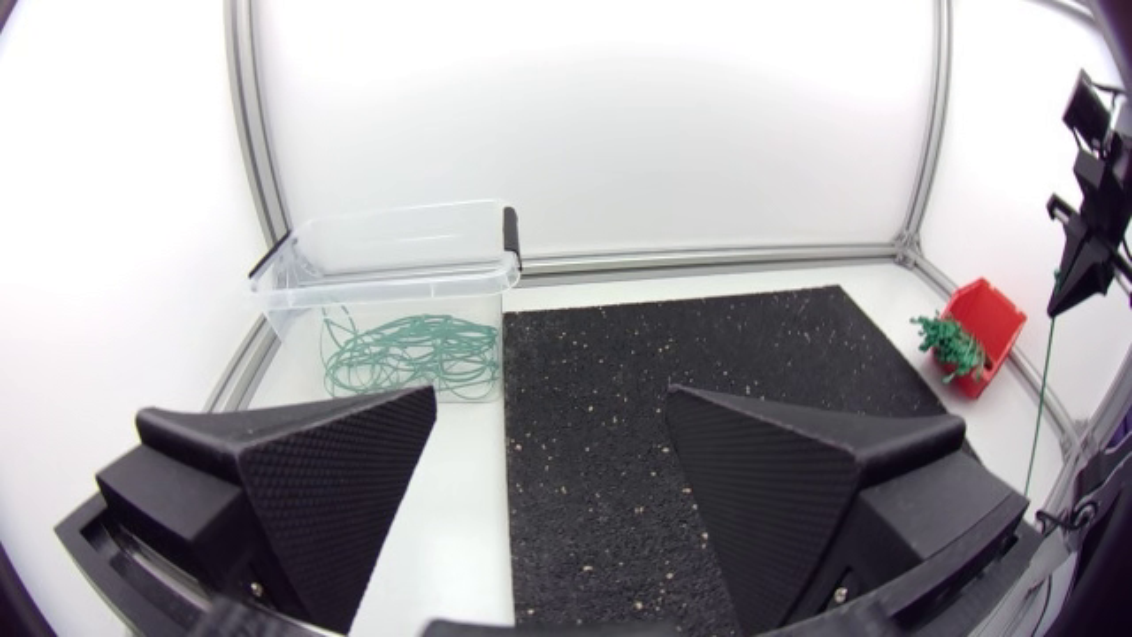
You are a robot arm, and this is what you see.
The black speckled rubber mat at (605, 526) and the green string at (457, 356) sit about 21 cm from each other.
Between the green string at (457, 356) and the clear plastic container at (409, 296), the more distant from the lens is the green string.
